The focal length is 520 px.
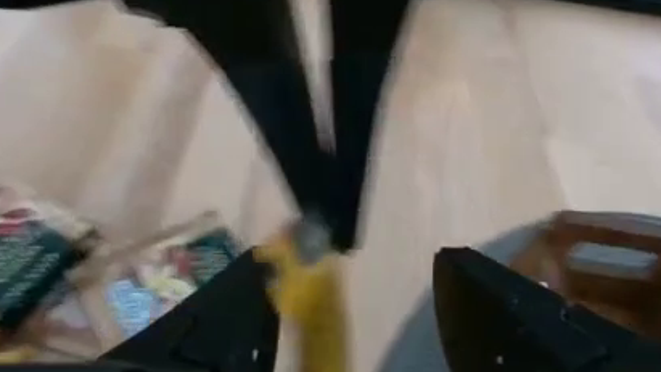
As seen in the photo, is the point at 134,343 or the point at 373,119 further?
the point at 373,119

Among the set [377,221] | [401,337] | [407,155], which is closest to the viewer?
[401,337]

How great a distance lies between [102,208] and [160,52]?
141mm

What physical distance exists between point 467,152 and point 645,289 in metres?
0.127

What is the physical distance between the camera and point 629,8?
0.502 metres

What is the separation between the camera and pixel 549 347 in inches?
2.62

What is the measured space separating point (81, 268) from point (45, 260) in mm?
18

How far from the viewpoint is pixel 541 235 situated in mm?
238

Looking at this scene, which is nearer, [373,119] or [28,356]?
[373,119]

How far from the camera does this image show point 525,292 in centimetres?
8.2

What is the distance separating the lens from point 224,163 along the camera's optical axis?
0.303 metres

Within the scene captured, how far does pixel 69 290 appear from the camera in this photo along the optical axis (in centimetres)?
22.8

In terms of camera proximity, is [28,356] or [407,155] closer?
[28,356]

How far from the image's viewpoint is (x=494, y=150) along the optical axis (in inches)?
13.66

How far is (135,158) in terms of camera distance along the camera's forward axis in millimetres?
294

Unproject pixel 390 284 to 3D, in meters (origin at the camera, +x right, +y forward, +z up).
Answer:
(0.030, 0.267, -0.049)

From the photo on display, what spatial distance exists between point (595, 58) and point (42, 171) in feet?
1.383

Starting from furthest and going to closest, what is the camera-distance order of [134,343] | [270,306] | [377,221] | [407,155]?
[407,155] > [377,221] > [270,306] > [134,343]

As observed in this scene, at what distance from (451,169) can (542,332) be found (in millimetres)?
264

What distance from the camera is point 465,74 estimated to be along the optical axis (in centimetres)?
39.7

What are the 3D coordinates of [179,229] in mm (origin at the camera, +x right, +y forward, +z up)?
(-76, 259, -22)

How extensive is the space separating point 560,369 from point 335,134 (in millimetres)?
69

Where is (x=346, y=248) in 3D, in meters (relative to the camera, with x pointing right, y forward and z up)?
(0.004, 0.129, -0.015)
